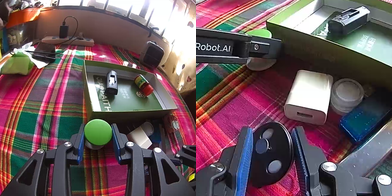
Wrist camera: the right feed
Question: Would the white charger @ column 309, row 96 go between two walls 2 in apart?
A: Yes
B: No
Answer: A

Question: Could you check which is nearer to the camera, the metal bar @ column 376, row 151 or the white charger @ column 309, row 96?
A: the metal bar
B: the white charger
Answer: A

Question: How far into the scene is the blue case @ column 367, row 120, counting from the camera?
A: 3.4 in
B: 1.7 in
C: 4.9 in
D: 2.4 in
Answer: C

